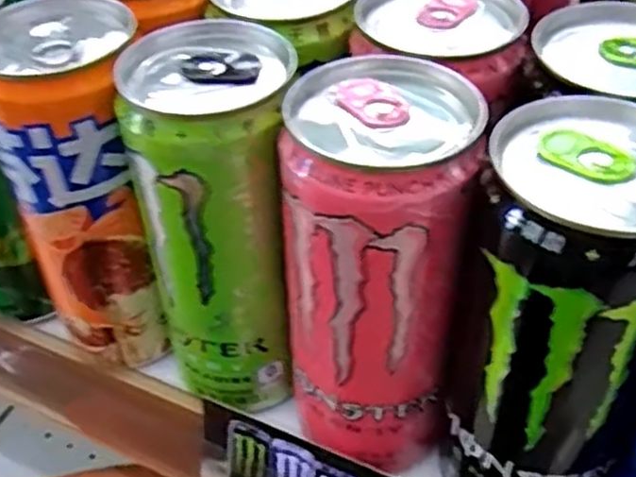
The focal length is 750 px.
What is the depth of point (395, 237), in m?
0.22
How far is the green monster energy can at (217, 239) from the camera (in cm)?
26.6
